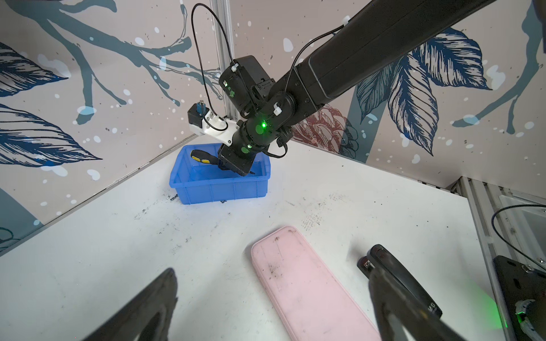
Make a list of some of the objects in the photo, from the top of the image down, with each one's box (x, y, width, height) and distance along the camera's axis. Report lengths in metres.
blue plastic bin: [169, 144, 102, 60], 0.379 m
pink plastic tray: [251, 226, 129, 115], 0.250 m

